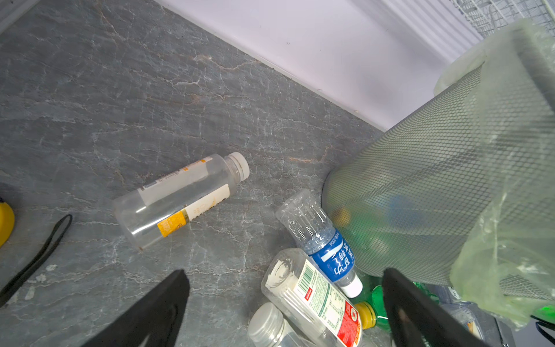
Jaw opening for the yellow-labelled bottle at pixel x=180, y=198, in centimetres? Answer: 5
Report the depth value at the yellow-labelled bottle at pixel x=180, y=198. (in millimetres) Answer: 213
